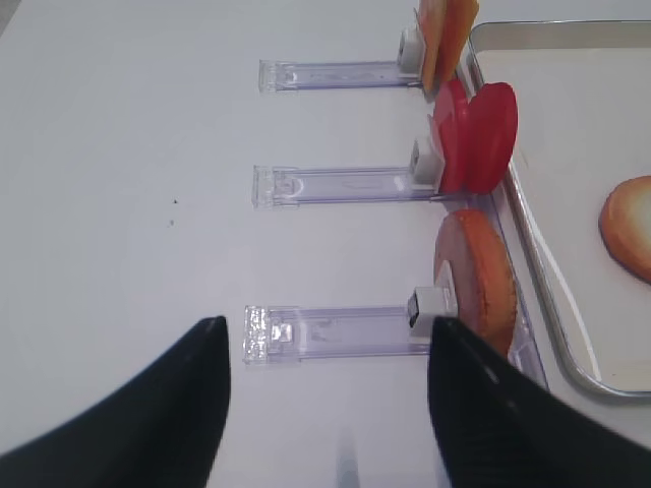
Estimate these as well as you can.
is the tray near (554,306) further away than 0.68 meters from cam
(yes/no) No
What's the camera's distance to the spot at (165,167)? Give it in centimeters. 41.5 centimeters
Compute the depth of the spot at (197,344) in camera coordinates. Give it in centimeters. 10.0 centimeters
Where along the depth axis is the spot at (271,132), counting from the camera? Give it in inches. 17.3 inches
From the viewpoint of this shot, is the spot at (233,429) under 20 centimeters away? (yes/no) No
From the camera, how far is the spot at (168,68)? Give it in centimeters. 49.1 centimeters
